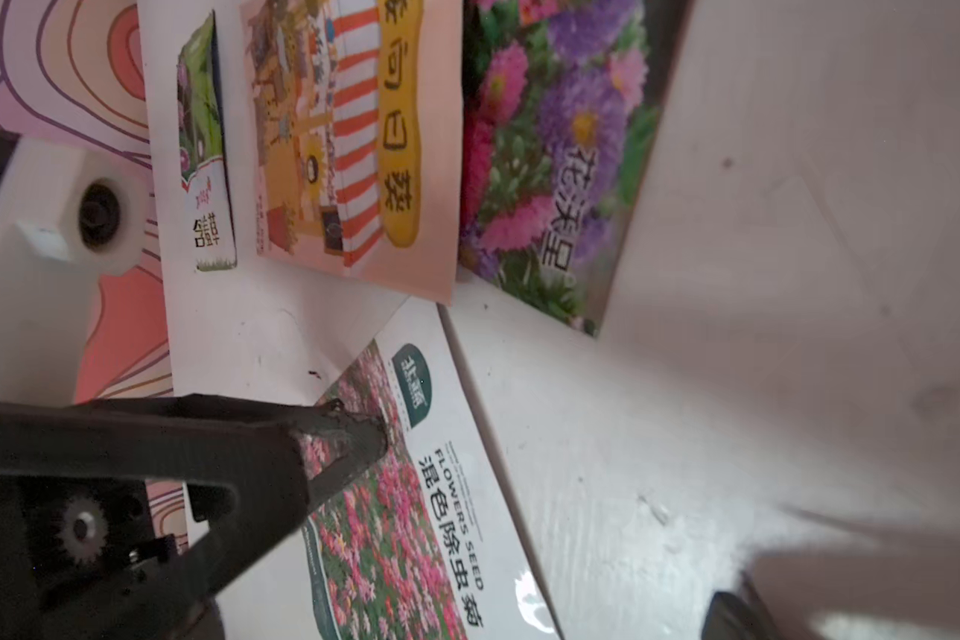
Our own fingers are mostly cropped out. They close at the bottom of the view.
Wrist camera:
lateral offset of the orange shopfront seed packet at pixel (354, 27) from the gripper fingers (m)? Round it. 0.04 meters to the left, more or less.
For alignment with the orange shopfront seed packet at pixel (354, 27), how much vertical motion in the tool frame does the gripper need (m)? Round it. Roughly 0.10 meters up.
From where this photo was taken, how far away is the orange shopfront seed packet at pixel (354, 27) (m)? Round it. Depth: 0.18 meters.
